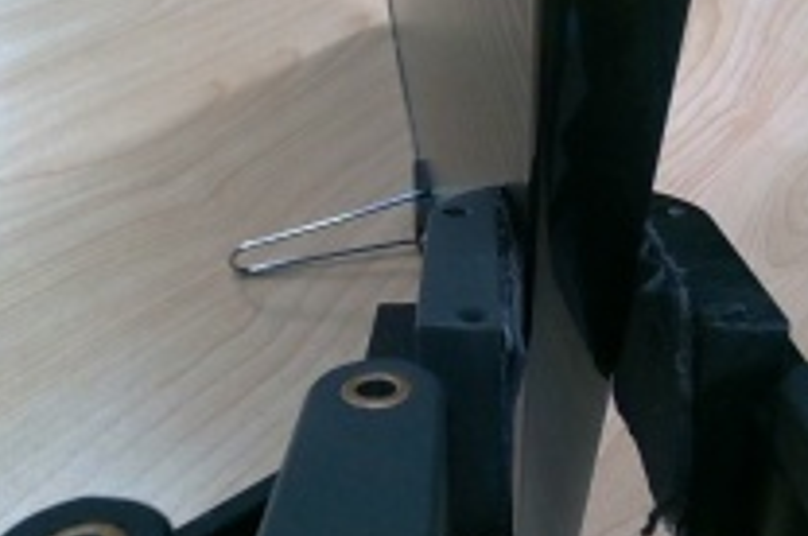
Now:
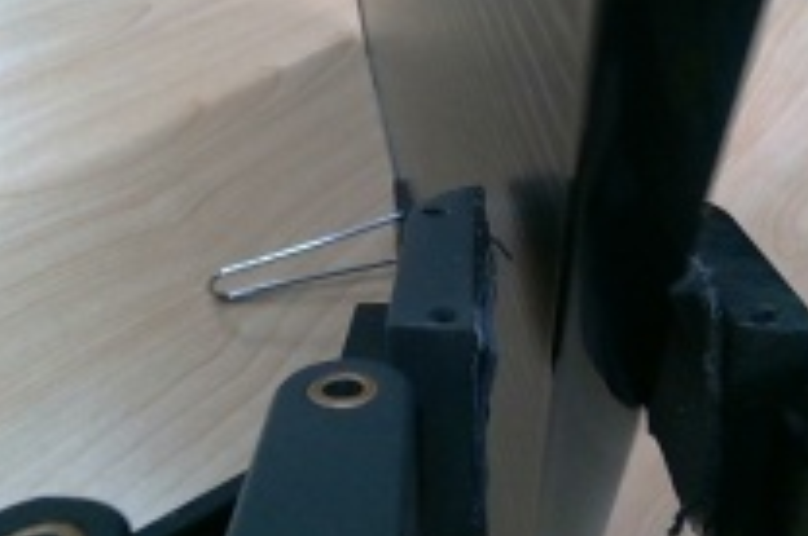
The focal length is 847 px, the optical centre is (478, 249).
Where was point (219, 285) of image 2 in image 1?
[241, 259]
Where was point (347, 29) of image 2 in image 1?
[363, 11]
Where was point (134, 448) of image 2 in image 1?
[167, 417]
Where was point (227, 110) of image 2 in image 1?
[247, 91]
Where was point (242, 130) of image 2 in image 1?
[263, 110]
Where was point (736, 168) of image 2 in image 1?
[745, 148]
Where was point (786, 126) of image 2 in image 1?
[795, 106]
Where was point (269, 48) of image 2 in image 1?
[287, 31]
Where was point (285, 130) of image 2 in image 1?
[304, 110]
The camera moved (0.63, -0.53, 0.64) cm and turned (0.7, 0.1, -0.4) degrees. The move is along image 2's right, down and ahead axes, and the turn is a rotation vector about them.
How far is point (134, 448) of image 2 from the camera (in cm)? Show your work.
Same point in image 1: (167, 417)
Lens distortion: small
With the camera's turn undone = (167, 417) rotated by (-0.7, -0.1, 0.4) degrees = (163, 426)
Disparity in x = 163 − 134 = 29 px
Pixels from centre = 163 − 478 = -315 px
Depth = (focal length × move right − pixels from centre × move ahead) ÷ disparity = (847 × 0.63 − (-315) × 0.64) ÷ 29 = (533.61 − (-201.6)) ÷ 29 = 735.21 ÷ 29 = 25.4 cm
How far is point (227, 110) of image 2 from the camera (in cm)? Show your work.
Same point in image 1: (247, 91)
Lens distortion: small
With the camera's turn undone = (247, 91) rotated by (-0.7, -0.1, 0.4) degrees = (247, 100)
Disparity in x = 247 − 227 = 20 px
Pixels from centre = 247 − 478 = -231 px
Depth = (focal length × move right − pixels from centre × move ahead) ÷ disparity = (847 × 0.63 − (-231) × 0.64) ÷ 20 = (533.61 − (-147.84)) ÷ 20 = 681.45 ÷ 20 = 34.1 cm
